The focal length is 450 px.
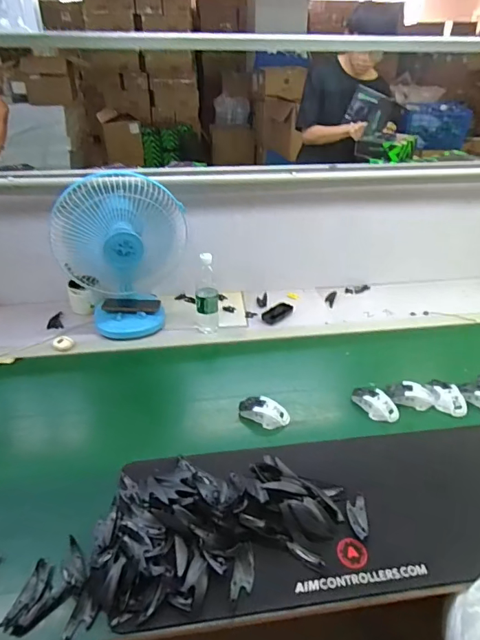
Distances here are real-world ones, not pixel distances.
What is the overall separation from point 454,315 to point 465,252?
0.374 metres

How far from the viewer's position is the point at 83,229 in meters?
1.120

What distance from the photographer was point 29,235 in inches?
60.45

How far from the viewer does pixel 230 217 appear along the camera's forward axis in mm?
1590

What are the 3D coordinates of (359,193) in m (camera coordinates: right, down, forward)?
(0.417, -0.443, 1.558)

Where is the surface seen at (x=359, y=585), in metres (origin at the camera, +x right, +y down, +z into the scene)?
(0.188, 0.419, 0.705)

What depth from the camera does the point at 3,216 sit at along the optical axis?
139.1 cm

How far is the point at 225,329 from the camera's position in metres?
1.280

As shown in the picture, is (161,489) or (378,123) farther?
(378,123)

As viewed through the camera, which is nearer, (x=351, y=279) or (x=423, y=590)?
(x=423, y=590)

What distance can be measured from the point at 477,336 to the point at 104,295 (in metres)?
1.100

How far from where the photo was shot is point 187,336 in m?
1.302

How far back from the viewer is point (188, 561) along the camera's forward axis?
707 mm

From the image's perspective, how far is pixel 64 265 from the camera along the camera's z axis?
1204 millimetres

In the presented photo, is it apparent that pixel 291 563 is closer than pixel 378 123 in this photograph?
Yes

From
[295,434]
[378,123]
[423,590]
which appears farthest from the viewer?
[378,123]

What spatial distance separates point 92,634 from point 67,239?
841 millimetres

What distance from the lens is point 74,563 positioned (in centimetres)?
70.6

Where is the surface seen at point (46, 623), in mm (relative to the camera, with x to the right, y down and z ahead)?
(-289, 452, 666)

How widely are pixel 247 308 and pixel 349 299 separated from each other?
34.6 cm

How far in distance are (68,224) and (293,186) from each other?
79.5 cm

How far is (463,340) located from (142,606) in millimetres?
1118

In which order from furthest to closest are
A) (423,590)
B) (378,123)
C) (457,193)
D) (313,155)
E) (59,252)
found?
(313,155)
(378,123)
(457,193)
(59,252)
(423,590)
